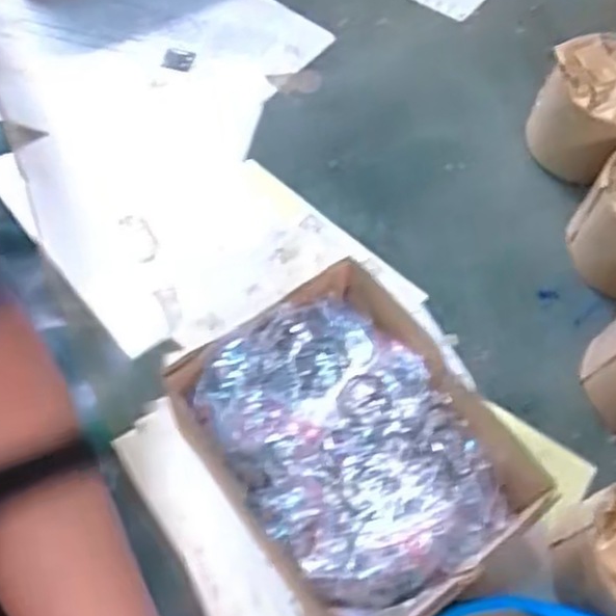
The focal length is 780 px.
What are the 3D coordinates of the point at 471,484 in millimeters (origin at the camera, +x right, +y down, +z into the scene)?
(98, 106, 478)

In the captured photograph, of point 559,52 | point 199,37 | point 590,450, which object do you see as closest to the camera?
point 590,450

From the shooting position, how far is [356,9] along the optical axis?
740mm

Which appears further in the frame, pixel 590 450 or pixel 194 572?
pixel 590 450

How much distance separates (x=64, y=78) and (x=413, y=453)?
45.7 cm

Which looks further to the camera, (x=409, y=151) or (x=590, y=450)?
(x=409, y=151)

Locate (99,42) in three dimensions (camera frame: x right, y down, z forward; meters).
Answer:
(-0.194, -0.247, 0.713)

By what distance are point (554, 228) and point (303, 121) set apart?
228mm

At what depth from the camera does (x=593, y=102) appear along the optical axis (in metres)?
0.601

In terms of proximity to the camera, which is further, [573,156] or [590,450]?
[573,156]

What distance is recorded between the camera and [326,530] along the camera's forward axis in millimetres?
462

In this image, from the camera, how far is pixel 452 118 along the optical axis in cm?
68.0

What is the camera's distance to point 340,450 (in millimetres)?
467

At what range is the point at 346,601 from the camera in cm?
46.2

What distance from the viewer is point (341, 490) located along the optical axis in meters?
0.462

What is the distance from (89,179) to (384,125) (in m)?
0.253

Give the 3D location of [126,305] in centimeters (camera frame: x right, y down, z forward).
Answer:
(-13.6, -0.2, 58.3)

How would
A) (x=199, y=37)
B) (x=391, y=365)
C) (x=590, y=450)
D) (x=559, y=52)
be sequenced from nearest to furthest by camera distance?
(x=391, y=365), (x=590, y=450), (x=559, y=52), (x=199, y=37)

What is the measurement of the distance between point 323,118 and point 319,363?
265 mm

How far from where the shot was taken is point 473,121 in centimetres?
68.0

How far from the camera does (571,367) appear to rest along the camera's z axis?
0.580 metres

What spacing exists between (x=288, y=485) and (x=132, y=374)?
0.489 feet

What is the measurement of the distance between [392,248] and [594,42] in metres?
0.231
